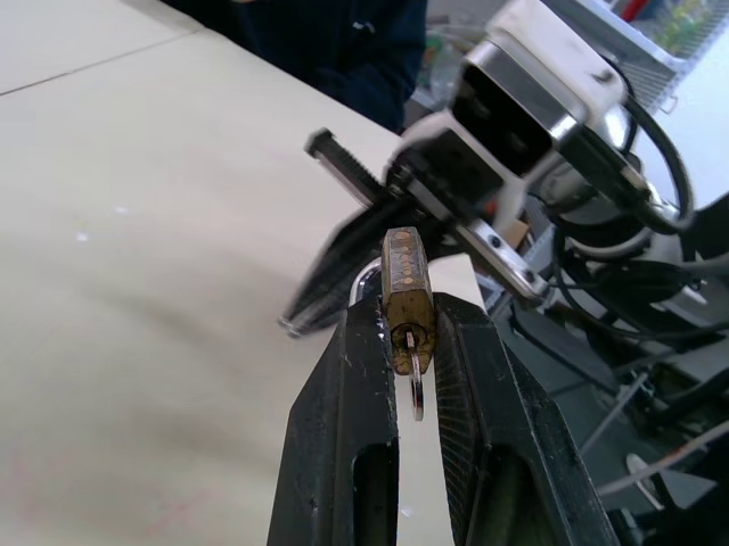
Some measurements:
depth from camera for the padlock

94 mm

